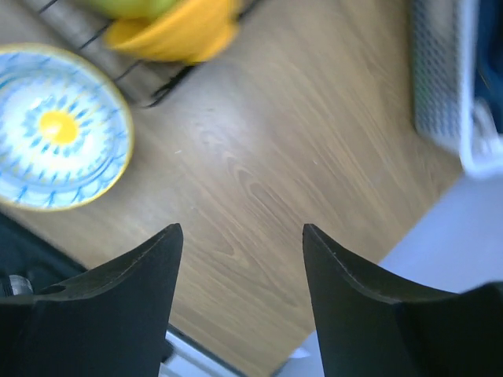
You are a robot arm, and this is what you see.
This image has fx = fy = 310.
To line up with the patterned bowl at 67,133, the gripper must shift left.
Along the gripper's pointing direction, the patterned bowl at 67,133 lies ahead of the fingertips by 0.137 m.
